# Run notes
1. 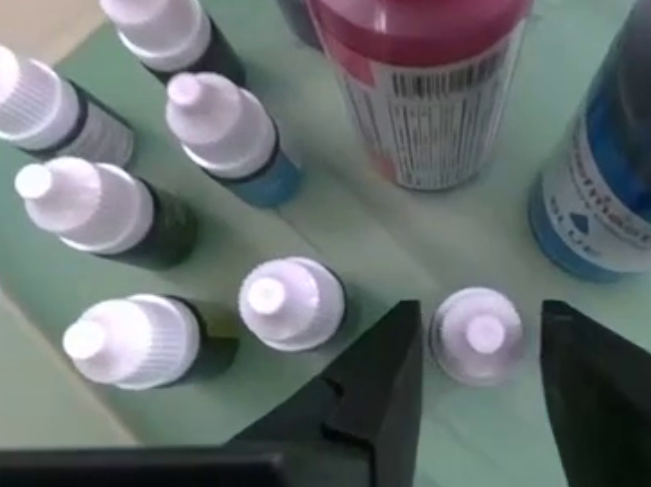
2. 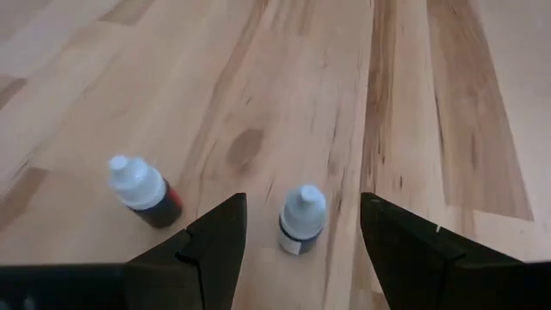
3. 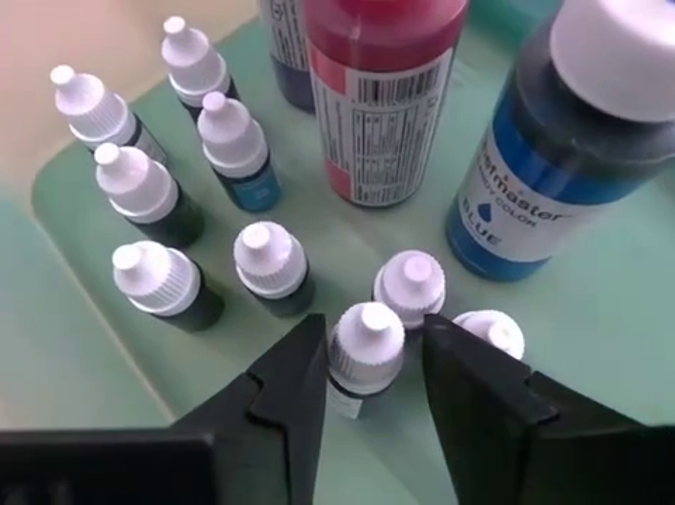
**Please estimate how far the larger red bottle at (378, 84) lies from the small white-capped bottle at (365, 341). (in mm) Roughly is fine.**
56

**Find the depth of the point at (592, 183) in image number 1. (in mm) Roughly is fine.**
85

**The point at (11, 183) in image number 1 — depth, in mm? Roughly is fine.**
167

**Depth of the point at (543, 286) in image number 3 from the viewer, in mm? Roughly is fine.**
149

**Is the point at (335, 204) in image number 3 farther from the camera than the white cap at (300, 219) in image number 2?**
Yes

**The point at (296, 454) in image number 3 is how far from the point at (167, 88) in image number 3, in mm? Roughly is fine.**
162

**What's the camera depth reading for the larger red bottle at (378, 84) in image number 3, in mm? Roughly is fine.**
100

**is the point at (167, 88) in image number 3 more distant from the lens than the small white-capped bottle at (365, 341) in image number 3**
Yes

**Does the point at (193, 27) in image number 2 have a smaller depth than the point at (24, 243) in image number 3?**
No

